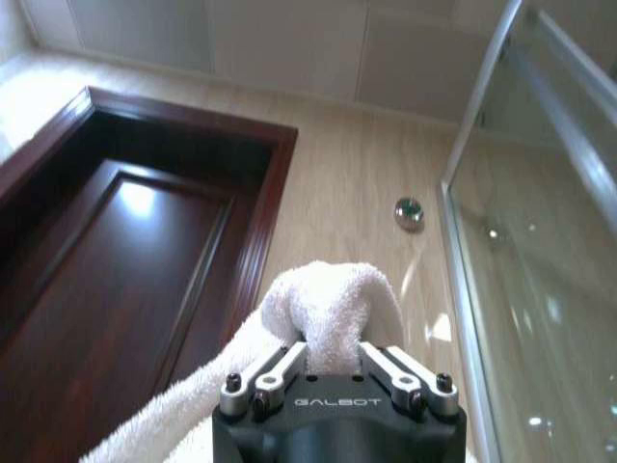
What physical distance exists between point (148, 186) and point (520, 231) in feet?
3.569

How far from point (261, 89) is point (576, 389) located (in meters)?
1.143

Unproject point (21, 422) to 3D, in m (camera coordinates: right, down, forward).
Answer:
(-0.625, 0.300, 0.673)

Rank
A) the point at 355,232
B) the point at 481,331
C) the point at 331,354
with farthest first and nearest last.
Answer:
the point at 355,232 > the point at 481,331 > the point at 331,354

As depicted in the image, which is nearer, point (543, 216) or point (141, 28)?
point (543, 216)

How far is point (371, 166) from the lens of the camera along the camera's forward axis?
40.86 inches

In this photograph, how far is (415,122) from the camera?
1.169 meters

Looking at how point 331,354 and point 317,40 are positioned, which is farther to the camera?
point 317,40

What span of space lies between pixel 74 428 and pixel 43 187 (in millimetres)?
579

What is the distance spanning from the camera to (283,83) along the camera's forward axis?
1.196m

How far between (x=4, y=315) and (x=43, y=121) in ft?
1.786

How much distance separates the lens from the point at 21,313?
2.618 feet

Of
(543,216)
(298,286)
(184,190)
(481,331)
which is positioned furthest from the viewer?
(184,190)

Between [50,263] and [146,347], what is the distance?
371 mm

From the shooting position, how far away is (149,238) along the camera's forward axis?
3.137 ft

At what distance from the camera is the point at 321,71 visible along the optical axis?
1.146 metres

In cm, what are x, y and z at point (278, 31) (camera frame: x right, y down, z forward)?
(-11.4, -54.9, 110.4)

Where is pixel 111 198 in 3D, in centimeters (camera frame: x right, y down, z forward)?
(-65.8, -9.7, 102.6)

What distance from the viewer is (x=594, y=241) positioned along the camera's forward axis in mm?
429

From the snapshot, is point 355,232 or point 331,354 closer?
point 331,354

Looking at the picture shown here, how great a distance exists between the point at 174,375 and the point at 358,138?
0.798 metres

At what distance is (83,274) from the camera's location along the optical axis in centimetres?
87.0

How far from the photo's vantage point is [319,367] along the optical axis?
0.169 m
